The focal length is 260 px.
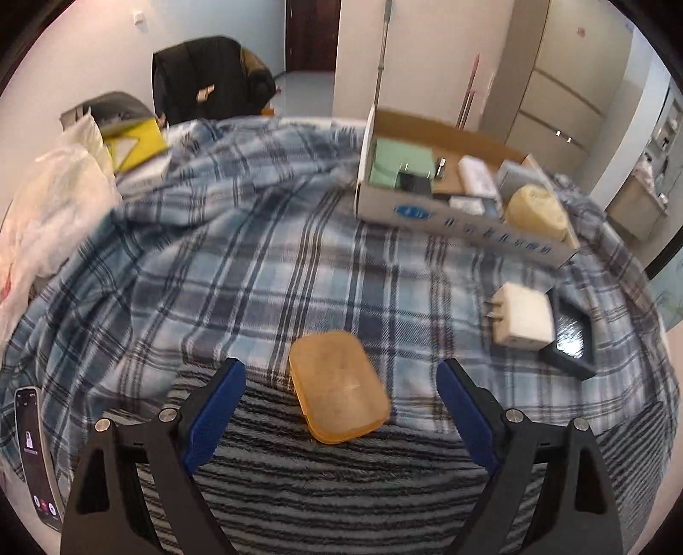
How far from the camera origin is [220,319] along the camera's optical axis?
0.168m

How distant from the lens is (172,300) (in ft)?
0.556

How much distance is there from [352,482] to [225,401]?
0.071 metres

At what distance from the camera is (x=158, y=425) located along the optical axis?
0.058 metres

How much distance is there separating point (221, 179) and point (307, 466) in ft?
0.815

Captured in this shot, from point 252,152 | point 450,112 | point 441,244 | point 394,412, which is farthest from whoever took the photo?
point 450,112

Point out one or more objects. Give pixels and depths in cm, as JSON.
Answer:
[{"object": "plaid blanket", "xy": [265, 256], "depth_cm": 19.9}]

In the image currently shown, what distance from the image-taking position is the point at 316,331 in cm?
16.9

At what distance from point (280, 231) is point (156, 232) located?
0.115 m

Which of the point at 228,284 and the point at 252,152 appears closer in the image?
the point at 228,284

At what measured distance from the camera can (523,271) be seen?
20.4 cm

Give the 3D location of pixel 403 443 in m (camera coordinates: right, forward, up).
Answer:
(0.034, 0.121, -0.084)

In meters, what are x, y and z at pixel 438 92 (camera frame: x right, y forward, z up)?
(0.579, 1.164, 1.169)

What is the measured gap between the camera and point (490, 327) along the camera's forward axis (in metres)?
0.178

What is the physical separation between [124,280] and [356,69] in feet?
5.366

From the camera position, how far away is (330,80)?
2.753 m

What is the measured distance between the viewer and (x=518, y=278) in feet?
0.666

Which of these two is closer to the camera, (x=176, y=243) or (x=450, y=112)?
(x=176, y=243)
